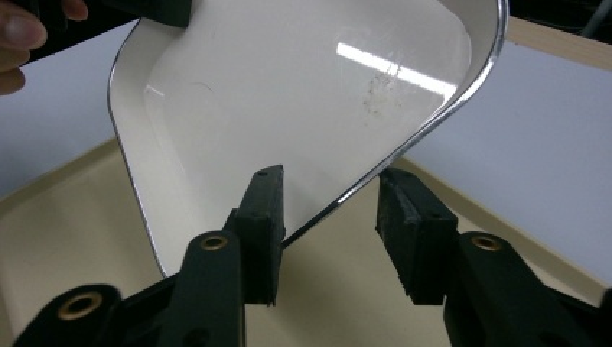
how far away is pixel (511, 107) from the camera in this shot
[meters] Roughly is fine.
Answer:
0.27 m
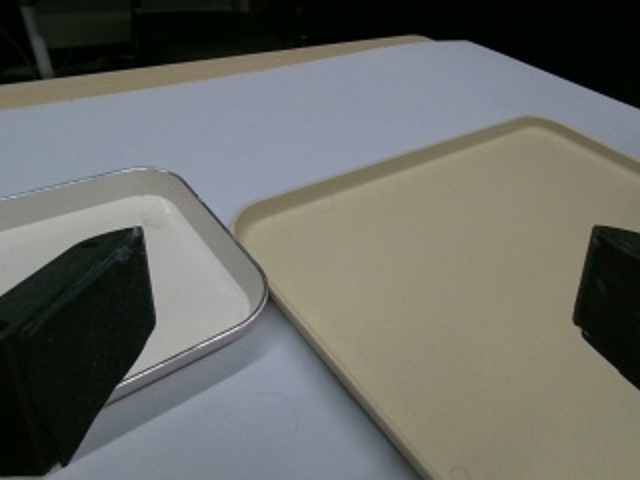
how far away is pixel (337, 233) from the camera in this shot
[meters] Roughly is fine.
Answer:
0.28 m
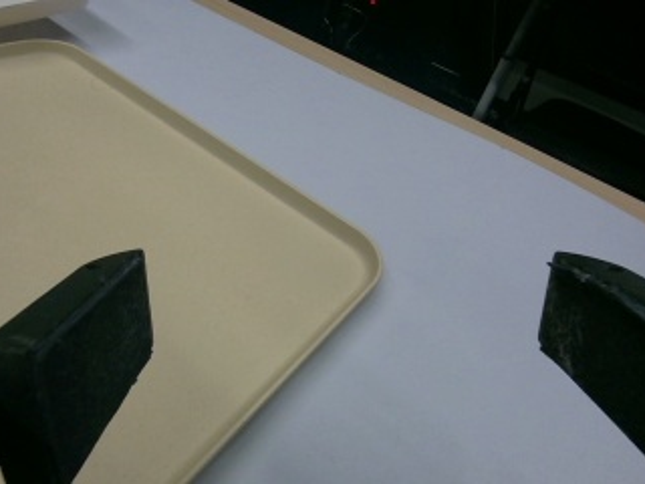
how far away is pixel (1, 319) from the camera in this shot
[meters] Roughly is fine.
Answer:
0.20 m
